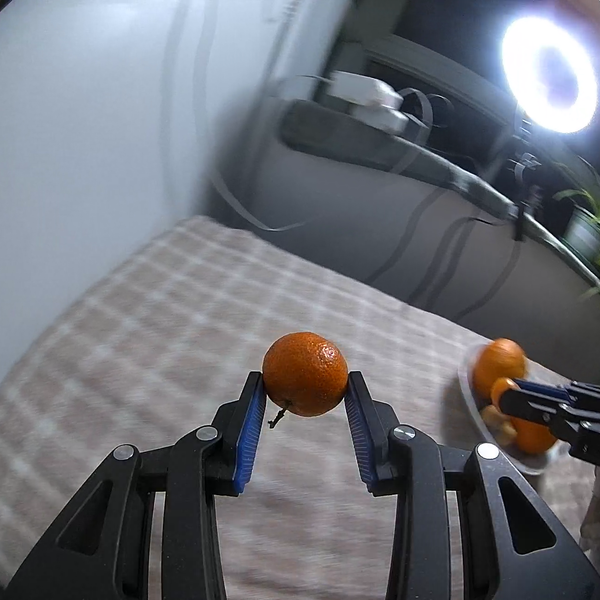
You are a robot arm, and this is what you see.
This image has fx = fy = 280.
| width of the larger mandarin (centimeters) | 3.4 |
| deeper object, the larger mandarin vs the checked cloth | checked cloth |
